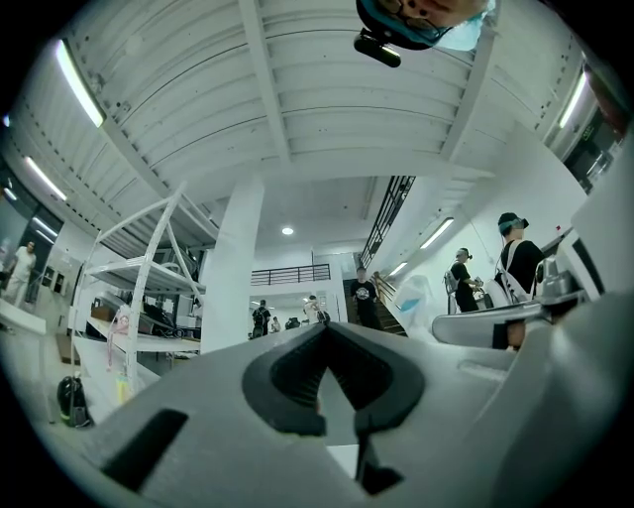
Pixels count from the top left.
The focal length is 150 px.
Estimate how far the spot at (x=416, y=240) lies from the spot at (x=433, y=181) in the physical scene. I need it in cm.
205.4 cm

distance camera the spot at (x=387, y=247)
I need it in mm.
3661 mm

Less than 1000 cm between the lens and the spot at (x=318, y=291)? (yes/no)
yes

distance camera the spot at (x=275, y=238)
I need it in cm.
724.7 cm

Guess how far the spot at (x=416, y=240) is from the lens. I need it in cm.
344.0 cm

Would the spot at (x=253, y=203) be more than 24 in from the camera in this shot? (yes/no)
yes

